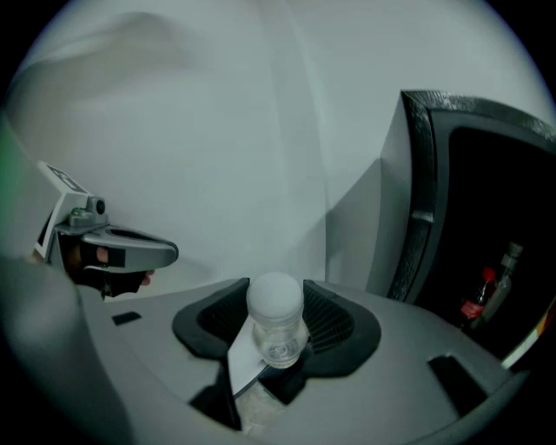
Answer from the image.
Report the depth value at the spot at pixel column 288, row 96. [mm] No need to be exact. Answer: around 377 mm
is the camera less than 360 mm away from the spot at pixel column 192, row 162
Write 1 for yes and 0 for no. Answer: 1
What depth would a depth sensor at the camera report for the spot at pixel column 284, row 136, in mm? No need to be exact. Answer: around 437 mm
am i right that the spot at pixel column 316, row 123 is further from camera than the spot at pixel column 213, row 162
Write 1 for yes and 0 for no. Answer: 1
Depth of the spot at pixel column 192, row 218 from the viewer, in mm? No need to be exact. Answer: around 262 mm
How far is the spot at pixel column 354, row 165 to the spot at pixel column 192, row 218, in mm? No need to be exact. Answer: around 494 mm
For the log: distance between the spot at pixel column 213, row 162 and the spot at pixel column 288, row 96, in mm? No need to be exact. Answer: around 374 mm
